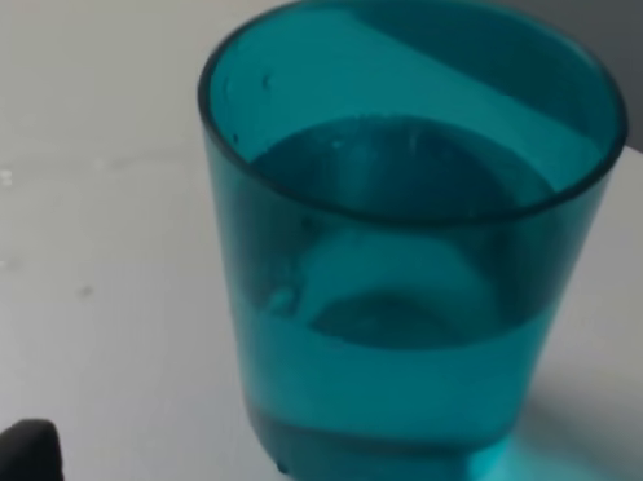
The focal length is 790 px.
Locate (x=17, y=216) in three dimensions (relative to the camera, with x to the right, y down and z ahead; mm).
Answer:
(-96, -8, 254)

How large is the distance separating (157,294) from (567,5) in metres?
0.285

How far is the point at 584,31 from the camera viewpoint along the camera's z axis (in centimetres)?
41.4

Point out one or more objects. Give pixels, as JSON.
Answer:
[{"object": "cup", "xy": [408, 255]}]

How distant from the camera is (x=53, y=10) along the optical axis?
33.3 cm

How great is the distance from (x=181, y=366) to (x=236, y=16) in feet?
0.578

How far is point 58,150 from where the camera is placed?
0.276 metres

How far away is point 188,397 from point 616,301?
0.427 ft

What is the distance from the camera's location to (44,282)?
236 millimetres

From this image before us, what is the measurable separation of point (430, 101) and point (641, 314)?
110 millimetres

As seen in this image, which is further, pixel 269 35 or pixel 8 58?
pixel 8 58

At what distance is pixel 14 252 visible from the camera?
243mm

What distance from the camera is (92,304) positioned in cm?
23.1

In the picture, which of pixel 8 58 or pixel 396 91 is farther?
pixel 8 58

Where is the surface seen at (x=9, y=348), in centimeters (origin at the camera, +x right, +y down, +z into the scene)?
(-8.5, 2.9, 21.9)

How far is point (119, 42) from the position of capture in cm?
32.1

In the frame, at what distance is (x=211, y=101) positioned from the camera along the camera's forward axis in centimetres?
13.4
